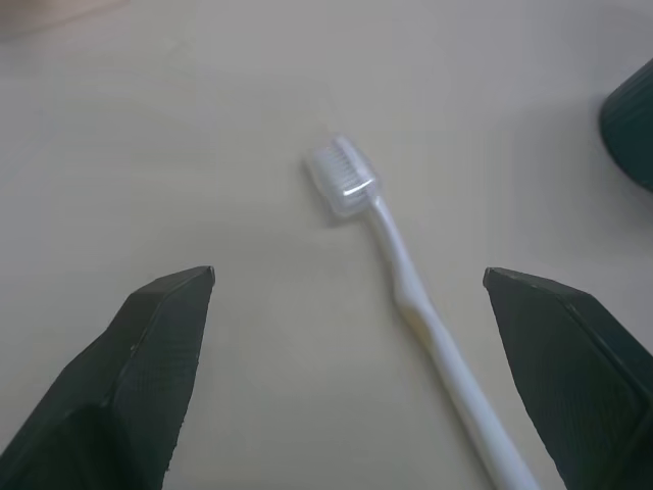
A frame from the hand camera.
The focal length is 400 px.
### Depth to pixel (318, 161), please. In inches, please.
6.8 in

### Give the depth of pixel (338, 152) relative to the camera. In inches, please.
6.8 in

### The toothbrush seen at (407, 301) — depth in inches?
6.1 in

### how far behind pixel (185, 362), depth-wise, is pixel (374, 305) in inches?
3.1 in

